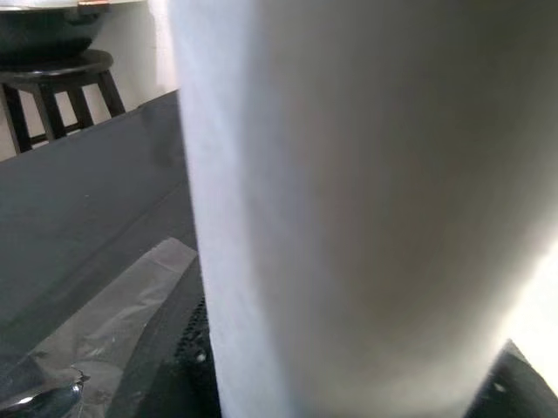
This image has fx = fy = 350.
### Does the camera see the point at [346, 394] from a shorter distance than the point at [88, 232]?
yes

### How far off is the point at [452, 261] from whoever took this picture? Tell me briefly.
The depth is 48 mm.

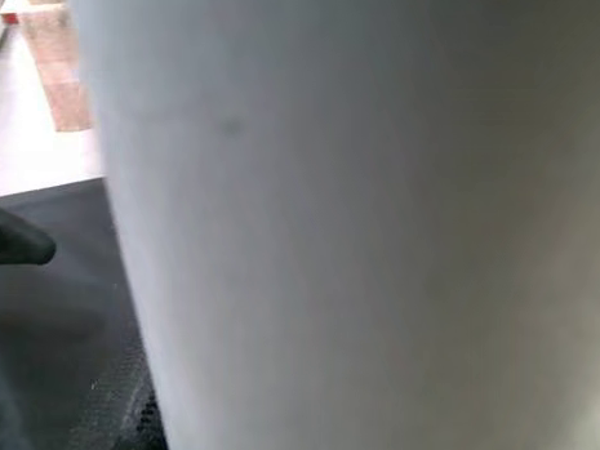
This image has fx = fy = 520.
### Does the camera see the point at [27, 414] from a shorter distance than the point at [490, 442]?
no

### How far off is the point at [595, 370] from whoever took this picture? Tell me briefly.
The depth is 54 mm.

